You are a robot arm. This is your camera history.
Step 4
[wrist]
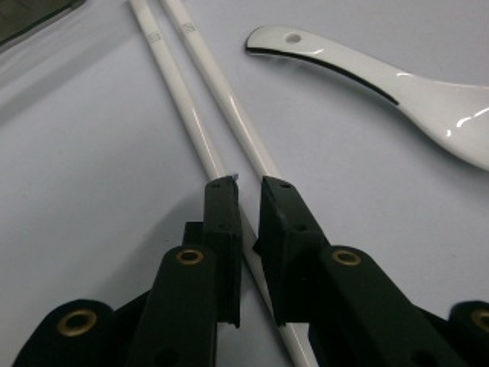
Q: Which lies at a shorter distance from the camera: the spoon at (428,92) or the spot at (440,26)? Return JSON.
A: {"result": "spoon at (428,92)"}
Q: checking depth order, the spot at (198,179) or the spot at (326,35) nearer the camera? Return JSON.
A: {"result": "spot at (198,179)"}
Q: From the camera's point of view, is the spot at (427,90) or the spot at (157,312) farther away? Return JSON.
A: {"result": "spot at (427,90)"}
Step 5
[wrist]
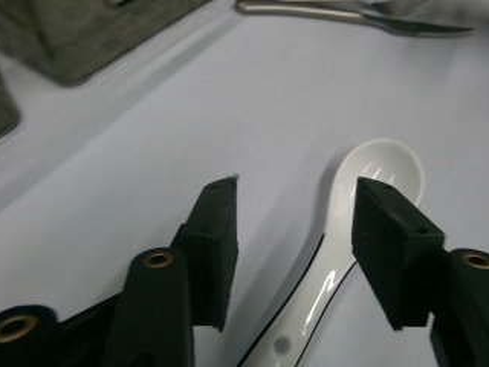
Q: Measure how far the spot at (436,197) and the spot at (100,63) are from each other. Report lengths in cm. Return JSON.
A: {"result_cm": 20.7}
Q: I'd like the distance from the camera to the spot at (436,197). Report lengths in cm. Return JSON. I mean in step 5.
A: {"result_cm": 18.5}
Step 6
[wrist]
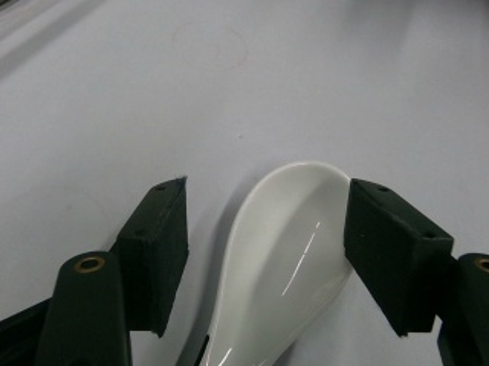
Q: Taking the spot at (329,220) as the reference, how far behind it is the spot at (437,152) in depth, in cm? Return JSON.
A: {"result_cm": 5.9}
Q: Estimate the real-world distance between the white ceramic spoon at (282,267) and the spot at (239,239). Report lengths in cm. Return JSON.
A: {"result_cm": 1.5}
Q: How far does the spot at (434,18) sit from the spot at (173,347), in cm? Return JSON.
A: {"result_cm": 26.4}
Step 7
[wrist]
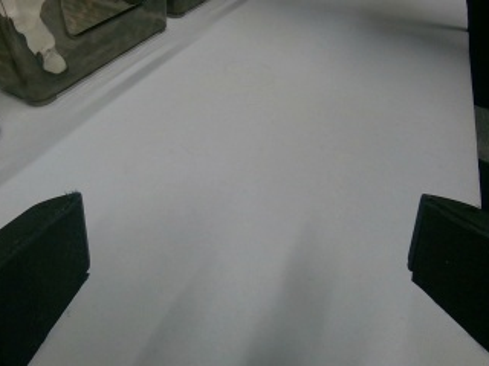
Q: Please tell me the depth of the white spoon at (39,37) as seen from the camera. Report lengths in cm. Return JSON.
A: {"result_cm": 17.9}
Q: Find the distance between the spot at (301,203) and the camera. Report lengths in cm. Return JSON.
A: {"result_cm": 18.5}
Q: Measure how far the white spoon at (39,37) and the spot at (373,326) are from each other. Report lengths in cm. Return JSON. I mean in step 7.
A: {"result_cm": 22.7}
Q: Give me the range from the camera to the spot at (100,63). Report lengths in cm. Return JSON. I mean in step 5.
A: {"result_cm": 19.2}
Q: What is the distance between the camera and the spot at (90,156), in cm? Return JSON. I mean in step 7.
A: {"result_cm": 18.2}
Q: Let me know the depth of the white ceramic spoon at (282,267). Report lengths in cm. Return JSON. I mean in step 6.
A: {"result_cm": 10.1}
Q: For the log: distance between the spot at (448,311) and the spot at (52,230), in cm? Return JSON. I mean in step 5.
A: {"result_cm": 14.3}
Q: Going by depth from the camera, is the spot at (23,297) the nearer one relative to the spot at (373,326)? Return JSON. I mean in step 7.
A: {"result": true}
